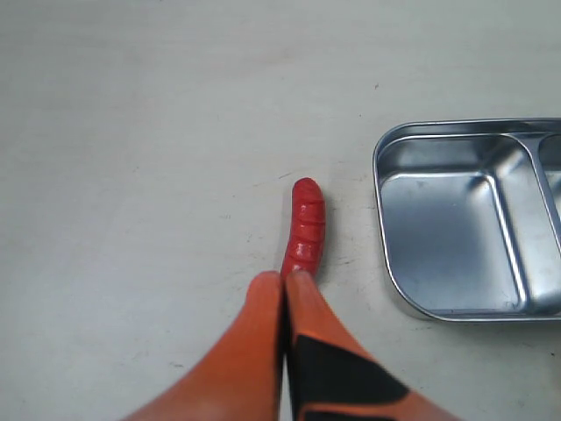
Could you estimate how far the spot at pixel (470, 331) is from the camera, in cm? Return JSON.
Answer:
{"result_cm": 33}
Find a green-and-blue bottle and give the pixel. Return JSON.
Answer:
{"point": null}
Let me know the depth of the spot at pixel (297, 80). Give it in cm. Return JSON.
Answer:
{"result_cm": 43}
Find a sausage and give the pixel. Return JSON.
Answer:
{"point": [305, 229]}
